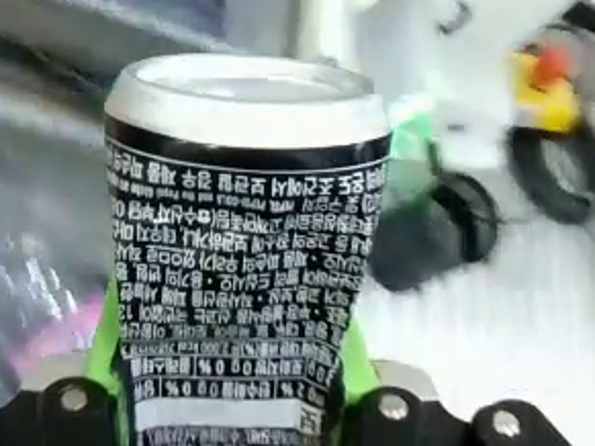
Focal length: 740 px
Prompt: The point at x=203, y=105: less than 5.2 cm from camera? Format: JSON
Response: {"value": false}

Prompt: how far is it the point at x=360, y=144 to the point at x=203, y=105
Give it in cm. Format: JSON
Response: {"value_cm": 2.3}

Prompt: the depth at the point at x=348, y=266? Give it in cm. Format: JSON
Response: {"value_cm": 11.4}

